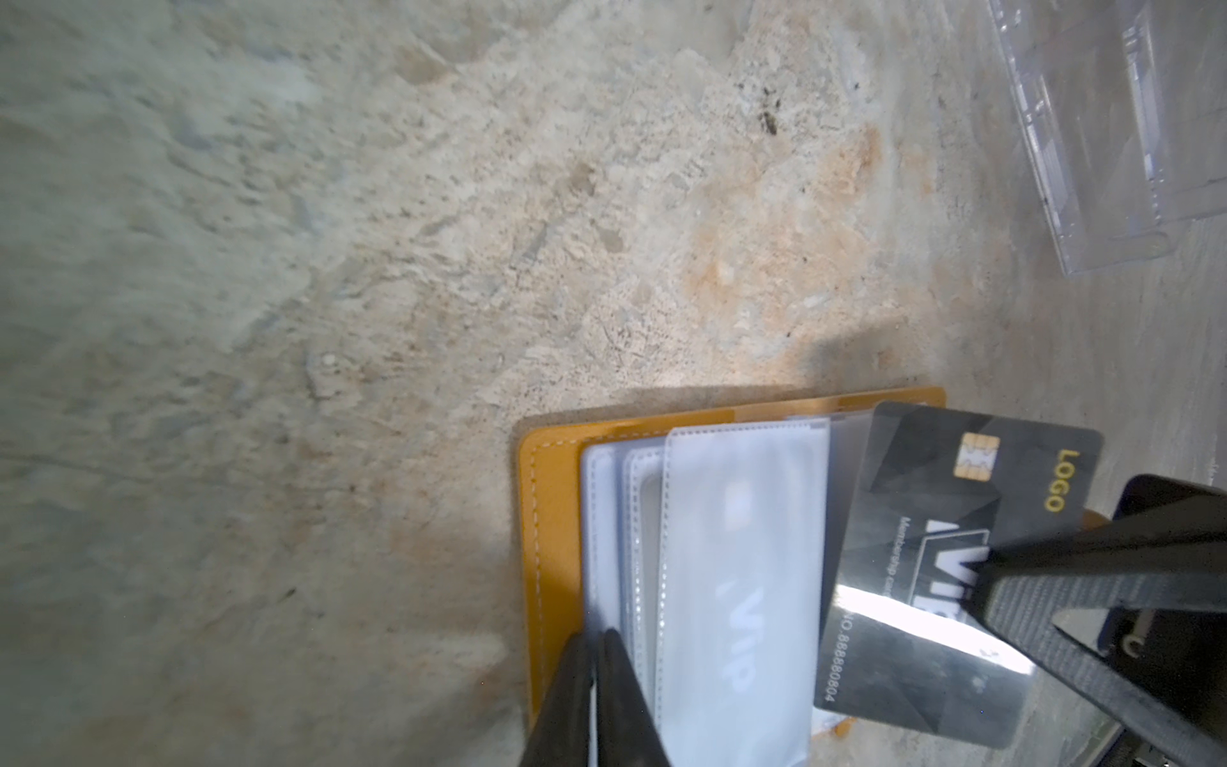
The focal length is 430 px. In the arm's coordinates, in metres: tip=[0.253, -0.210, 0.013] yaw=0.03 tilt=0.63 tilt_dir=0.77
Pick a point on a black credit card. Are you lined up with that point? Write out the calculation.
Black credit card: at (916, 503)
Going straight down, the gripper lands at: (591, 640)
Error right in the image ≈ 0.089 m
Error up in the image ≈ 0.022 m
Image right, in the arm's axes = (cos(yaw), sin(yaw)) = (cos(0.03), sin(0.03)) = (1.000, 0.030)
Image up, in the arm's axes = (-sin(yaw), cos(yaw)) = (-0.030, 1.000)
Move = error right × image right + error up × image up = 0.089 × (1.000, 0.030) + 0.022 × (-0.030, 1.000) = (0.088, 0.025) m
New position = tip + move = (0.253, -0.210) + (0.088, 0.025) = (0.341, -0.185) m
Length of the move = √(0.088² + 0.025²) = 0.091 m
Lined up (within 0.02 m)? 0.091 ≥ 0.02, so no
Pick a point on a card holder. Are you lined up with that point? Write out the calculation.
Card holder: at (555, 531)
Going straight down, the gripper lands at: (591, 640)
Error right in the image ≈ -0.010 m
Error up in the image ≈ 0.026 m
Image right, in the arm's axes = (cos(yaw), sin(yaw)) = (cos(0.03), sin(0.03)) = (1.000, 0.030)
Image up, in the arm's axes = (-sin(yaw), cos(yaw)) = (-0.030, 1.000)
Move = error right × image right + error up × image up = -0.010 × (1.000, 0.030) + 0.026 × (-0.030, 1.000) = (-0.011, 0.026) m
New position = tip + move = (0.253, -0.210) + (-0.011, 0.026) = (0.242, -0.184) m
Length of the move = √((-0.011)² + 0.026²) = 0.028 m
Lined up (within 0.02 m)? 0.028 ≥ 0.02, so no
